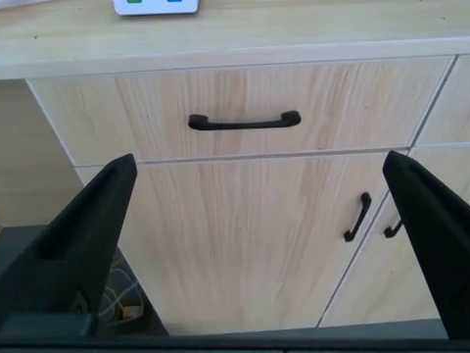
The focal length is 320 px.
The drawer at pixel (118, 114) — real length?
Around 45.0 cm long.
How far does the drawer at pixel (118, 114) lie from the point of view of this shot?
Approximately 35.7 cm.
